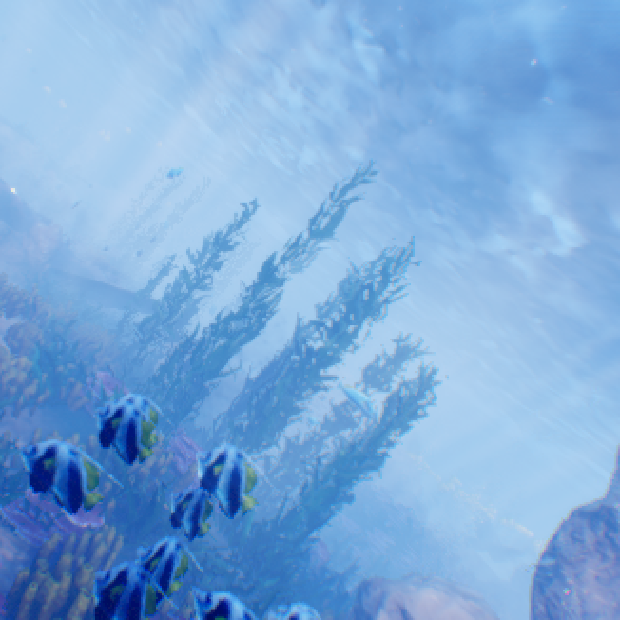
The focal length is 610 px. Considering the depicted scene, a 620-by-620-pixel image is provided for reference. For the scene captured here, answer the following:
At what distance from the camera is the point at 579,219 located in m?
19.2

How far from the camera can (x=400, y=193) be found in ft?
90.6

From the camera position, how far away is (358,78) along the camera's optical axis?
20393 millimetres

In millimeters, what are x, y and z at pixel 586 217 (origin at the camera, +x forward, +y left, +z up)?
(18782, -7511, 2686)

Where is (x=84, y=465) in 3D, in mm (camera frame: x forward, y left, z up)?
(5287, 2046, -1390)

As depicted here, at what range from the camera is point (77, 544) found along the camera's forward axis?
27.0ft

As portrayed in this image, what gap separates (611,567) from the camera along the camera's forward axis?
437 inches

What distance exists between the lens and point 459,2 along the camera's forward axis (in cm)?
1386

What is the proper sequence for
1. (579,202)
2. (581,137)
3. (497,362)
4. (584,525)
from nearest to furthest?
1. (584,525)
2. (581,137)
3. (579,202)
4. (497,362)

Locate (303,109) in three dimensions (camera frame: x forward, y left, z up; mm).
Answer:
(26532, 459, 8837)

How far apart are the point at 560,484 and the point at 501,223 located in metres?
65.4

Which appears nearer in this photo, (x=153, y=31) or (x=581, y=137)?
(x=581, y=137)

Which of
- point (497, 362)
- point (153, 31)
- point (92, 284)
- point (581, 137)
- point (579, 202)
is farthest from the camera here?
point (497, 362)

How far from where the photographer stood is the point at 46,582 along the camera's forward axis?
652 centimetres

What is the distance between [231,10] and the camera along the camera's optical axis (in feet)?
73.1

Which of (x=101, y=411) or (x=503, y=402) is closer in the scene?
(x=101, y=411)

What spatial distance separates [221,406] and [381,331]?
51608mm

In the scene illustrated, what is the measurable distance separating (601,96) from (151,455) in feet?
38.4

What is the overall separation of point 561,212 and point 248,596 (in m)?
14.3

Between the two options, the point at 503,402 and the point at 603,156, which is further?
the point at 503,402

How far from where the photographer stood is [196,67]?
3209 cm

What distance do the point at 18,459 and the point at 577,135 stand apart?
14.2 metres

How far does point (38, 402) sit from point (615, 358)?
23.8 metres
